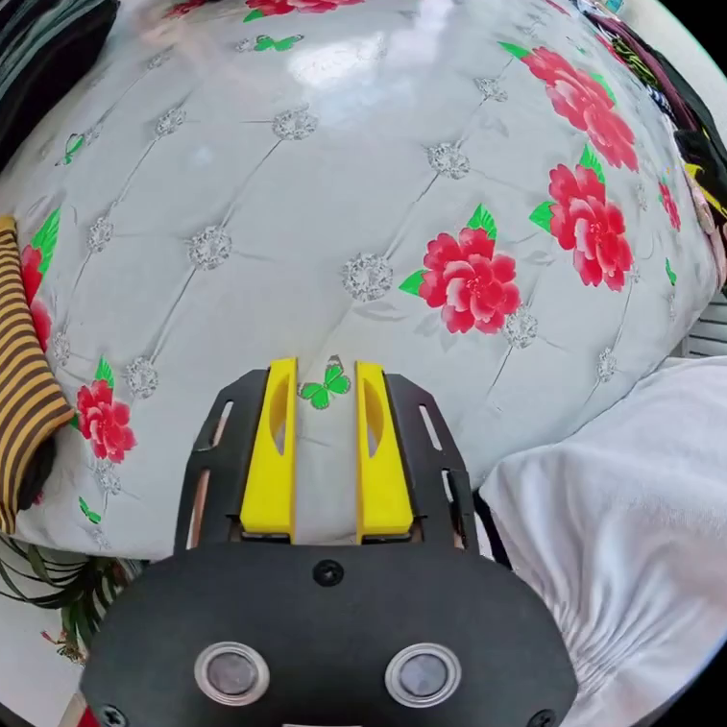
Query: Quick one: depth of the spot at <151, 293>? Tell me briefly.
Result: Around 14.6 centimeters.
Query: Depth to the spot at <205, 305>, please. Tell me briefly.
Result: Roughly 15.3 centimeters.
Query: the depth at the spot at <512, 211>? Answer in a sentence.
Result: It's 16.8 centimeters away.
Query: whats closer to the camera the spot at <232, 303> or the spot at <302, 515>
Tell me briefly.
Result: Going with the spot at <232, 303>.
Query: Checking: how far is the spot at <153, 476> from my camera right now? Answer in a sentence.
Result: That's 16.1 centimeters.
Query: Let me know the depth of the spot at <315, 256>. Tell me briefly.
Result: 15.8 centimeters or so.
